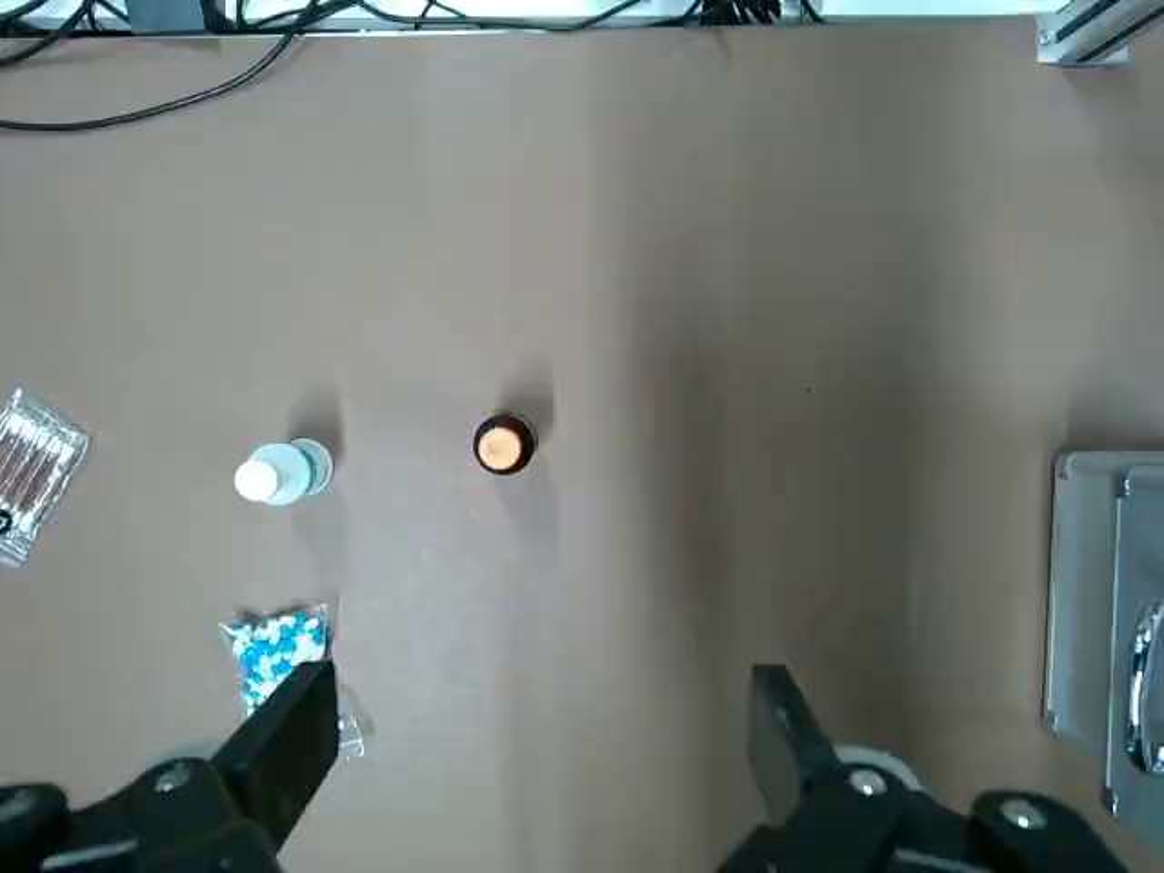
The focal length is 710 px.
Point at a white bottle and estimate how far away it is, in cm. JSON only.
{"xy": [293, 471], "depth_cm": 51.4}
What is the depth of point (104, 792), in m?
0.596
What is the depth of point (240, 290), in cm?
57.6
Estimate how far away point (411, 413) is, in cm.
58.6
